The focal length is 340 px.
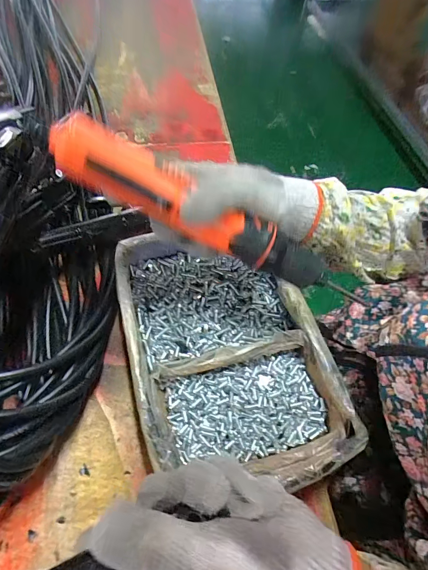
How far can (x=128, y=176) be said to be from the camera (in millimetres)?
235

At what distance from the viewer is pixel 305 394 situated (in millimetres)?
322

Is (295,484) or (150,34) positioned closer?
(295,484)

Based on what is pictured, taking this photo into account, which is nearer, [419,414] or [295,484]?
[419,414]

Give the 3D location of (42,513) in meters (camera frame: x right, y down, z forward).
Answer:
(-0.140, 0.187, 0.275)

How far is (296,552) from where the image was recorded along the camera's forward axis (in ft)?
0.596

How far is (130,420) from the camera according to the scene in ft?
1.045

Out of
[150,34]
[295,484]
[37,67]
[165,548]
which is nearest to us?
[165,548]

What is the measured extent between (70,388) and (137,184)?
0.180m

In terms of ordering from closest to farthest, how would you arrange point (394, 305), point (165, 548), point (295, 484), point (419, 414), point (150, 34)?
1. point (165, 548)
2. point (419, 414)
3. point (295, 484)
4. point (394, 305)
5. point (150, 34)

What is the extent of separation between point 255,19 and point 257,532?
2.065 m

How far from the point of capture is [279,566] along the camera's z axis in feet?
0.568

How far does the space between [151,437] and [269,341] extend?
13.4 cm

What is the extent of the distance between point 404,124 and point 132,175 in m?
1.748

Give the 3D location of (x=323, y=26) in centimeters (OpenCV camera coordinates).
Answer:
(52.8, -124.2, 161.8)

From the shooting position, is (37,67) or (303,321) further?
(37,67)

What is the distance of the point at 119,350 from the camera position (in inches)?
13.67

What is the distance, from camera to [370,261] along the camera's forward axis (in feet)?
1.091

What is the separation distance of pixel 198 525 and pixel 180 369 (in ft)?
0.433

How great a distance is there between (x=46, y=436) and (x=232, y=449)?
0.497 ft

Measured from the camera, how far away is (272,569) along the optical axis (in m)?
0.172

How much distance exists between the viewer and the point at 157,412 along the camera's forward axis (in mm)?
277

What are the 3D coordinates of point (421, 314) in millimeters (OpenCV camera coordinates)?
(145, 21, 236)
